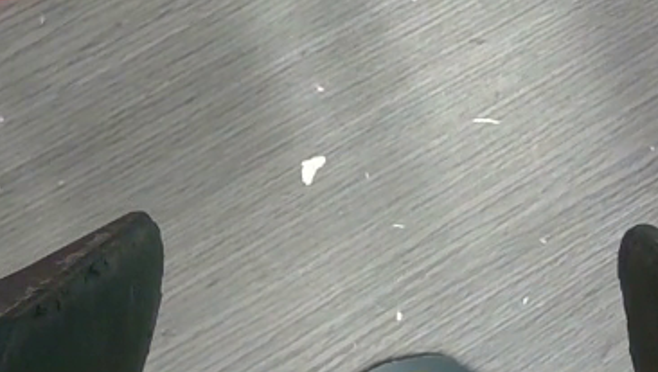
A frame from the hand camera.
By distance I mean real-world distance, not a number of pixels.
Straight-line distance, the spot at pixel <42, 187> to the spot at pixel <507, 286>: 0.165 meters.
Between the spot at pixel <42, 187> and the spot at pixel <653, 220>, the one closer to the camera is the spot at pixel <42, 187>.
The spot at pixel <653, 292> lies at a distance from the spot at pixel <189, 320> of about 0.176 meters.
The depth of the spot at pixel <189, 320> is 0.268 meters.
Checking the spot at pixel <31, 189> against the spot at pixel <653, 292>, the one with less depth is the spot at pixel <653, 292>.
The z-distance from the camera to the spot at pixel <569, 369> is 0.300 meters.
